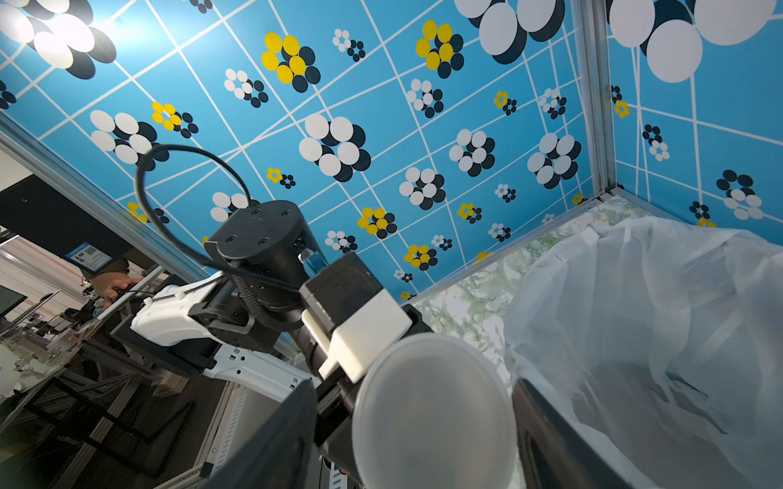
How far is the bin @ (x=635, y=317) laterally from where the fingertips are? Reply in plain English. -> The sideways correction needed to align the end effector with the bin @ (x=635, y=317) is 287 mm to the right.
Suppose you drive the end effector forward by 100 mm. Would you still come up short of the bin @ (x=635, y=317)? -> yes
